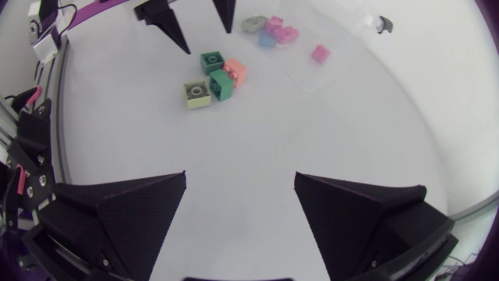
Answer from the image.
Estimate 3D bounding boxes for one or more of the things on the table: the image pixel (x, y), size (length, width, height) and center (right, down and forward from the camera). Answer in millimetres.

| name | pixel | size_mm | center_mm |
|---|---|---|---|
| green toy brick | [196, 94] | [36, 32, 22] | [-71, -60, 226] |

